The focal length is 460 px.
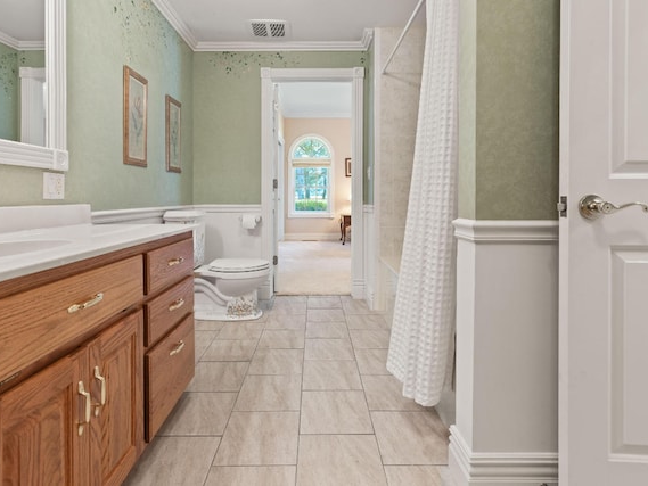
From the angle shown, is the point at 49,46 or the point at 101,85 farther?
the point at 101,85

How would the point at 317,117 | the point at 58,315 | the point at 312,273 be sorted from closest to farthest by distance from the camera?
1. the point at 58,315
2. the point at 312,273
3. the point at 317,117

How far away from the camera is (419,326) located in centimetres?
179

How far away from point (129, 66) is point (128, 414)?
2.19 meters

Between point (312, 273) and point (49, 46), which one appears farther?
point (312, 273)

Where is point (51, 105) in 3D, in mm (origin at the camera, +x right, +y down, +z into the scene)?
(-1117, -566, 1893)

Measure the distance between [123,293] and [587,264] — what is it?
4.18 ft

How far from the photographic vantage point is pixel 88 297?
3.62ft

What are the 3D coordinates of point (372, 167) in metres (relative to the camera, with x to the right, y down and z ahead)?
(0.42, -0.65, 3.93)

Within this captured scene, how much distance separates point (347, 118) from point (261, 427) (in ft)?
27.1

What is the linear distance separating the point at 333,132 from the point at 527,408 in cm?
865

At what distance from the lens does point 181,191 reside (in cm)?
386

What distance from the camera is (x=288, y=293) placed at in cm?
444

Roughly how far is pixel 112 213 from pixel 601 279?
227 centimetres

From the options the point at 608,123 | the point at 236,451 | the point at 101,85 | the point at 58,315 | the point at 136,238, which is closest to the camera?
the point at 58,315

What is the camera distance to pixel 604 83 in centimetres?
117

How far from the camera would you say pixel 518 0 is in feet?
4.21

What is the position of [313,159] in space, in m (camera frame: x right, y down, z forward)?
(-0.22, -1.77, 9.71)

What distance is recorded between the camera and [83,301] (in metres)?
1.08

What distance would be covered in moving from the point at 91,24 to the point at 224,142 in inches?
76.1

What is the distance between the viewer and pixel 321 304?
4036 millimetres

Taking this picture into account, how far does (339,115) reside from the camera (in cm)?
929

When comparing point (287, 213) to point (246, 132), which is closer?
point (246, 132)
